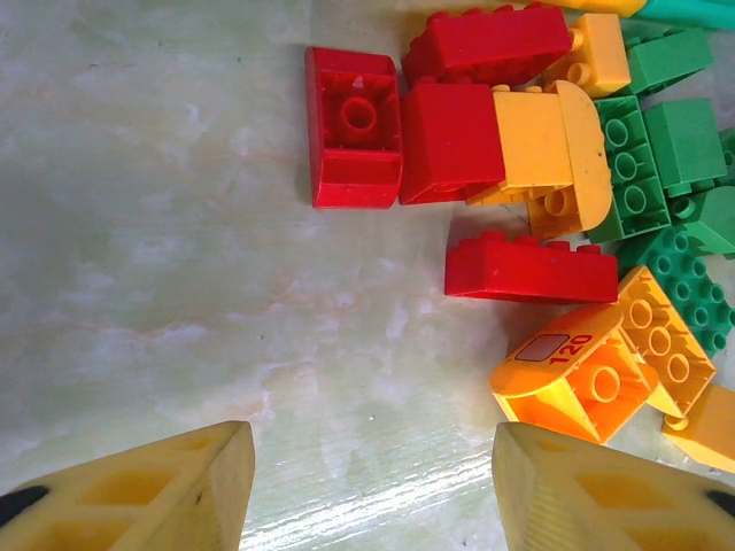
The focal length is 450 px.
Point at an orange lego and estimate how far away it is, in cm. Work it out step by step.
Location: (575, 381)
Edges: (540, 332), (616, 429)
Size in the image = √((616 − 540)² + (429 − 332)²) = 123 px
Real size ≈ 4.7 cm
Depth = focal length × real size / size in the image = 450 × 4.7 / 123 = 17.2 cm
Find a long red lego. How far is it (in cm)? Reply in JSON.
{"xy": [488, 266], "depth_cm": 16.7}
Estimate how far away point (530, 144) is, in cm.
17.7
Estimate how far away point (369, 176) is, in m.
0.166
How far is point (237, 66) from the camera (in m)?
0.175
